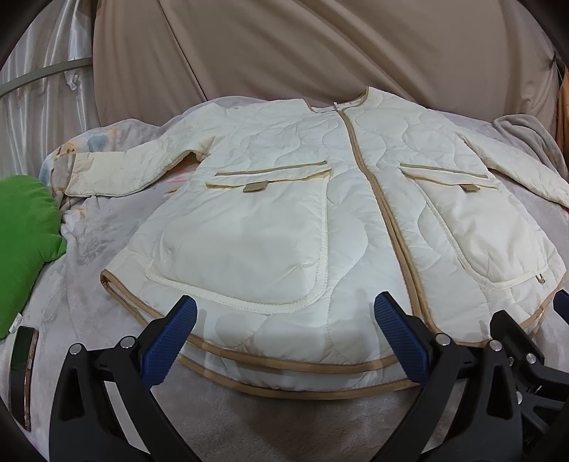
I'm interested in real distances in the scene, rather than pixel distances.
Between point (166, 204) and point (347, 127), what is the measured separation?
31.8 cm

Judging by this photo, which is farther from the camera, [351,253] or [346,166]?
[346,166]

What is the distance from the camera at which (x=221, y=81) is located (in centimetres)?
48.9

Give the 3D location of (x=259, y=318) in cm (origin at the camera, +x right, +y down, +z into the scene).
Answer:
(-1.4, 5.0, 12.1)

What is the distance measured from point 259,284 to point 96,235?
30.0 cm

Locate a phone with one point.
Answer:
(22,373)

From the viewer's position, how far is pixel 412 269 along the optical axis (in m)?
0.131

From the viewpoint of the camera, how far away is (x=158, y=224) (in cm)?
20.0

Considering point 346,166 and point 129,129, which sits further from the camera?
point 129,129

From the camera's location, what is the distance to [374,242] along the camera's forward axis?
0.157 m

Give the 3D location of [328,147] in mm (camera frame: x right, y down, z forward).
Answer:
(68, -129, 311)

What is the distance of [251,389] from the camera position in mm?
99

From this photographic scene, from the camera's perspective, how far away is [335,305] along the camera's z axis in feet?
0.399

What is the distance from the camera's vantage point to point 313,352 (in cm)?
10.3

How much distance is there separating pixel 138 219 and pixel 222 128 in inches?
8.89

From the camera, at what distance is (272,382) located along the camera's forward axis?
0.098 metres

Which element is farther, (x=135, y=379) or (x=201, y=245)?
(x=201, y=245)

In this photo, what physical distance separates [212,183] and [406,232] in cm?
22.1
